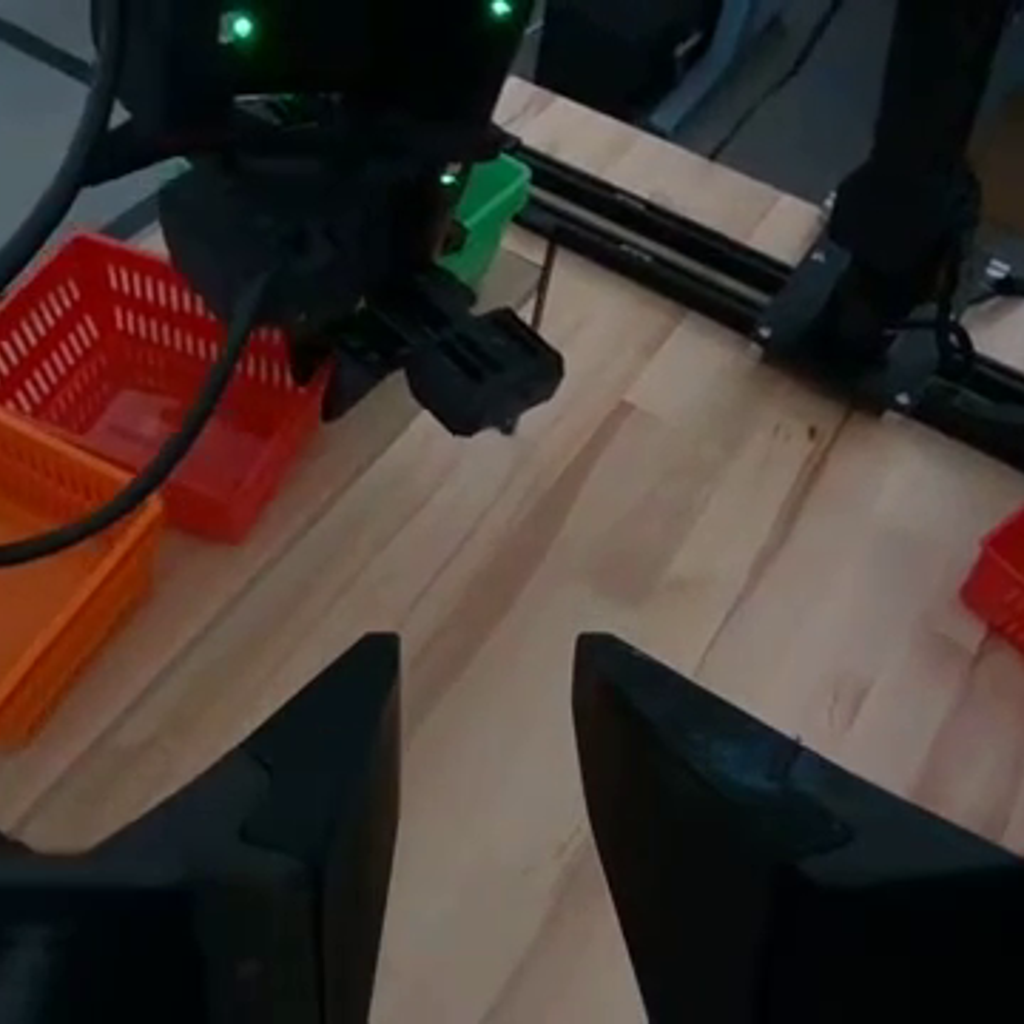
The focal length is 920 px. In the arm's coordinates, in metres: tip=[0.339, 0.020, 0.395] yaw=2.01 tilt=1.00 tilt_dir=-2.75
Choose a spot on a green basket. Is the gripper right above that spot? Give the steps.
Green basket: pixel (496, 197)
Where the gripper would land: below the image
Gap right in the image ~ 0.042 m
Gap up in the image ~ 0.356 m
Image right, in the arm's axes = (cos(yaw), sin(yaw)) = (cos(2.01), sin(2.01)) = (-0.425, 0.905)
Image up, in the arm's axes = (-sin(yaw), cos(yaw)) = (-0.905, -0.425)
Move = gap right * image right + gap up * image up = 0.042 * (-0.425, 0.905) + 0.356 * (-0.905, -0.425) = (-0.340, -0.113) m
Target = tip + move = (0.339, 0.020) + (-0.340, -0.113) = (-0.001, -0.093) m
Distance to move = sqrt((-0.340)**2 + (-0.113)**2) = 0.358 m
Lined up (within 0.02 m)? 0.358 >= 0.02, so no
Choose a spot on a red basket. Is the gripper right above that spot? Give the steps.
Red basket: pixel (89, 354)
Where the gripper would land: below the image
Gap right in the image ~ -0.163 m
Gap up in the image ~ 0.305 m
Image right, in the arm's axes = (cos(yaw), sin(yaw)) = (cos(2.01), sin(2.01)) = (-0.425, 0.905)
Image up, in the arm's axes = (-sin(yaw), cos(yaw)) = (-0.905, -0.425)
Move = gap right * image right + gap up * image up = -0.163 * (-0.425, 0.905) + 0.305 * (-0.905, -0.425) = (-0.207, -0.277) m
Target = tip + move = (0.339, 0.020) + (-0.207, -0.277) = (0.132, -0.257) m
Distance to move = sqrt((-0.207)**2 + (-0.277)**2) = 0.346 m
Lined up (within 0.02 m)? 0.346 >= 0.02, so no
